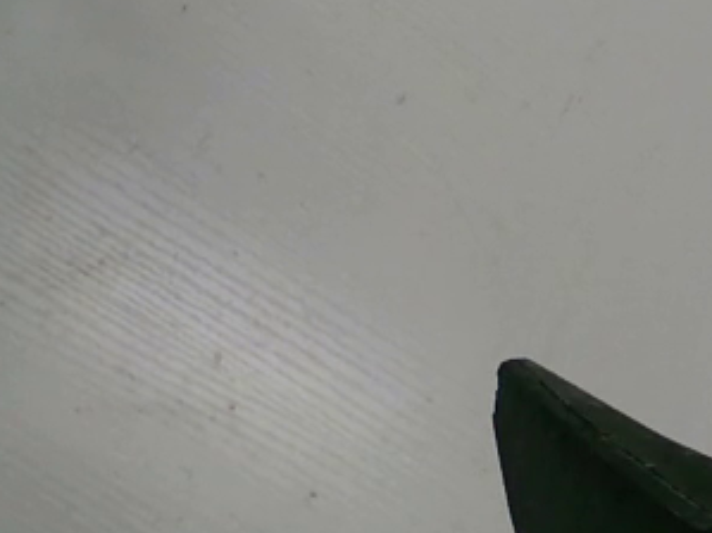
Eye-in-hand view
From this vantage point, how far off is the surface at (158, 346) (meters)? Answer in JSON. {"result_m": 0.304}
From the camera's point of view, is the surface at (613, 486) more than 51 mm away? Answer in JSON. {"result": true}
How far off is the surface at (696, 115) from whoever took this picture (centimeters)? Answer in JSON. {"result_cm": 41.7}
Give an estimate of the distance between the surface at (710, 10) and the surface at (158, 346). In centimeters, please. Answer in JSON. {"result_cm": 28.8}
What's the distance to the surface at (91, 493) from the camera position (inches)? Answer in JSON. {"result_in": 11.4}
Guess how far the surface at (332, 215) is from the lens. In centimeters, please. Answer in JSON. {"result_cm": 33.7}
